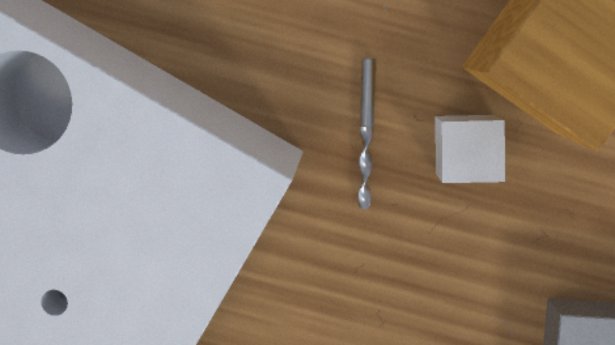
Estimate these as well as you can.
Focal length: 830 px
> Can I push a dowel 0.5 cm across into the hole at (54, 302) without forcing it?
Yes
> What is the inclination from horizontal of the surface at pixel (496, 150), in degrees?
0
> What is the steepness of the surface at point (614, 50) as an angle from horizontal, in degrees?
0
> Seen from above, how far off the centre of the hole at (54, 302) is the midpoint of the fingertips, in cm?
9.2
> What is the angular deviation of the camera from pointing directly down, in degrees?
10
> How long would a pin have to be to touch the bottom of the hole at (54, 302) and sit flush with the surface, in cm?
1.5
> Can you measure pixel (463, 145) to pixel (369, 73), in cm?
4.6
